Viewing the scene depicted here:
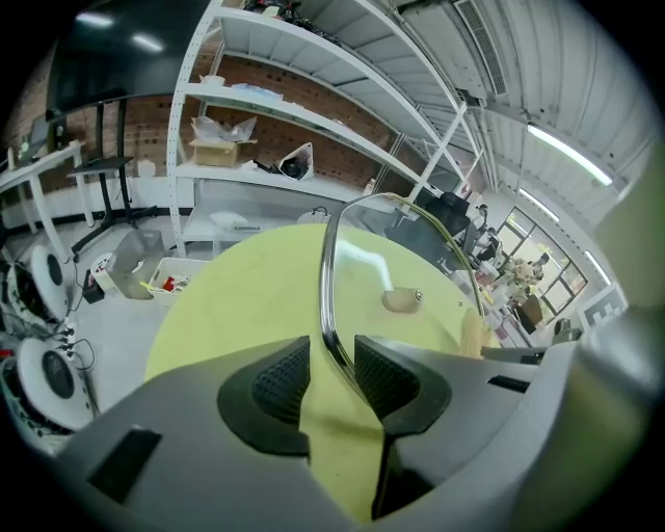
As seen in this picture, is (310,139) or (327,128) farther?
(310,139)

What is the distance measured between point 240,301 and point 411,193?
1848mm

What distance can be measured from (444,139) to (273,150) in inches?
66.66

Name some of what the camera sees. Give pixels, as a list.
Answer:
- glass pot lid (400, 259)

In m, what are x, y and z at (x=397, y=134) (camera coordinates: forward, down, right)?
(1.573, -1.571, 0.801)

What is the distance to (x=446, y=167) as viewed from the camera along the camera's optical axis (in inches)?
74.94

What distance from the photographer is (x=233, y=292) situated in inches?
5.10

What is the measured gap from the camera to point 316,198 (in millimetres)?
1749

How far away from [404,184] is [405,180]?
0.234ft

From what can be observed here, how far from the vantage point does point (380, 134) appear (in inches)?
61.12

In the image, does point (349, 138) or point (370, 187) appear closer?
point (349, 138)

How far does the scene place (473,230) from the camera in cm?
152.6

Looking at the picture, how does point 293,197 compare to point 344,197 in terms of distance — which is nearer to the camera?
point 344,197

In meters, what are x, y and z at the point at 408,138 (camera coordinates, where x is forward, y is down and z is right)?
(1.592, -1.549, 0.962)

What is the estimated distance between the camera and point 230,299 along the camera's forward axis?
126 millimetres

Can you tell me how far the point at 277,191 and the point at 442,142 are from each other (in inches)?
69.17

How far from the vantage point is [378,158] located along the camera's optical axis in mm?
1669

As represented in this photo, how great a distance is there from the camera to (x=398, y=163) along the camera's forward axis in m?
1.174
